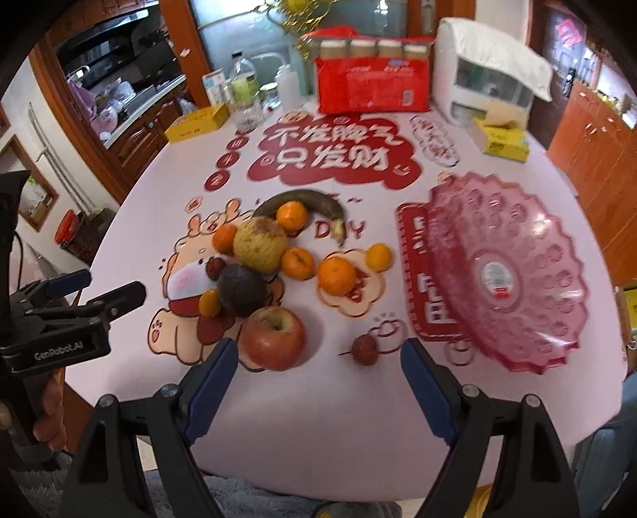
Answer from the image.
What's the depth to the blackened banana seen at (306, 202) (cm)?
Answer:
33
Is the desk seen at (318, 418) nearer to the camera than the yellow pear-like fruit seen at (260, 244), or the other way round?
Answer:
desk
Please estimate how far the spot at pixel (472, 310) lies from the blackened banana seen at (306, 202). In cm, please.
Answer:
26
In this picture, how far from the camera is the pink bowl seen at (513, 334) (cm)?
Answer:
21
Pick the farther one: the dark avocado seen at (241, 289) or the spot at pixel (275, 194).
Answer:
spot at pixel (275, 194)
Tell me the distance between the camera and the spot at pixel (305, 393). In cm, please.
Answer:
24
Determine whether the spot at pixel (472, 310) or the spot at pixel (231, 254) is closer to the camera.
Answer:
spot at pixel (472, 310)
Depth reading at the red apple seen at (275, 339) (cm)?
Answer:
22
